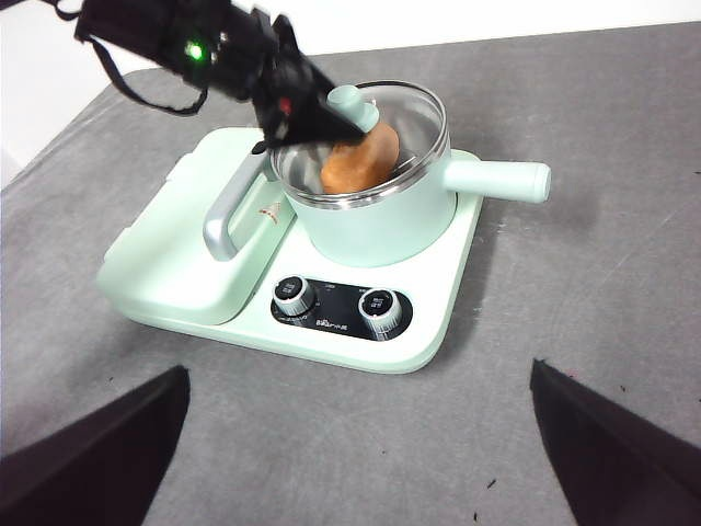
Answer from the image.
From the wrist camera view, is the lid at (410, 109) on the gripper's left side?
No
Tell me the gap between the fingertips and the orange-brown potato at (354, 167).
roughly 324 millimetres
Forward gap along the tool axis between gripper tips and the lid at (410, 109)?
369 millimetres more.
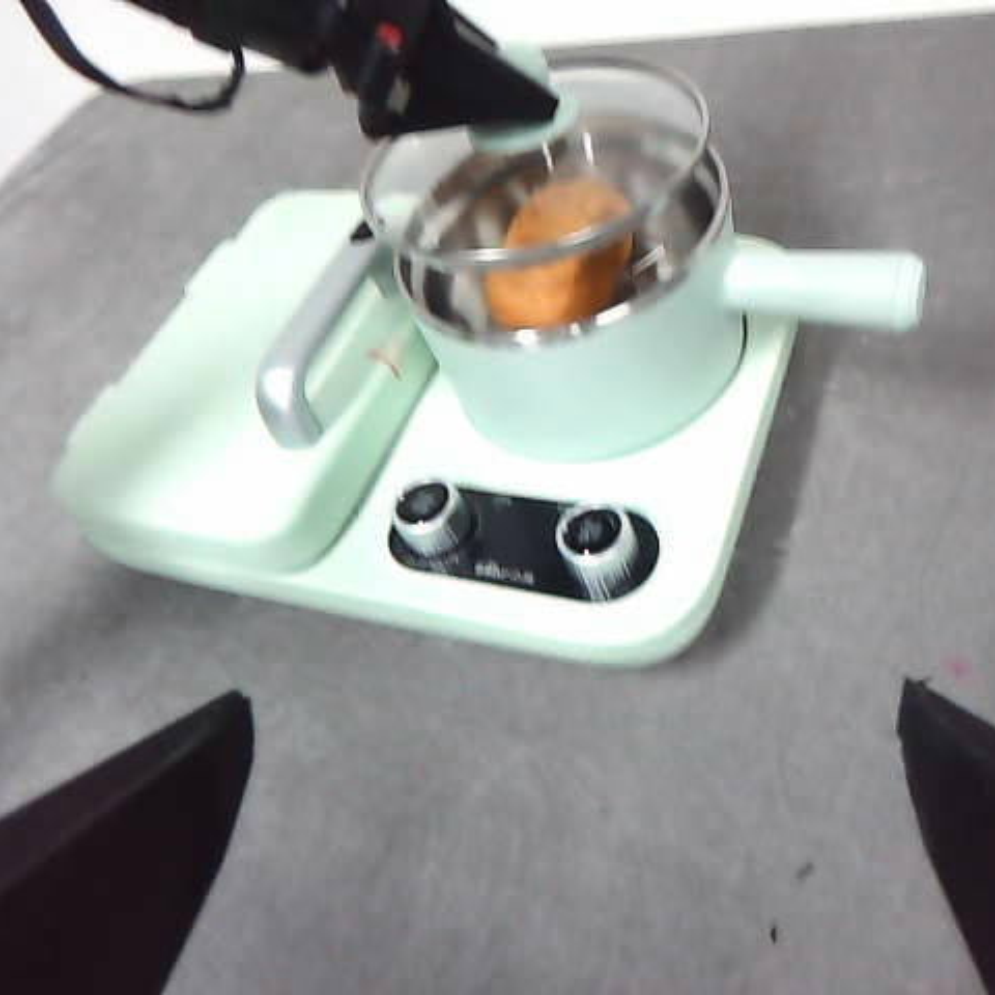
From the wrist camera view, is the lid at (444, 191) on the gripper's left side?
Yes
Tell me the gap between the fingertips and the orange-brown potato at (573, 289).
roughly 326 millimetres
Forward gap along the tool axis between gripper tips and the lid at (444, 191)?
365 millimetres more.
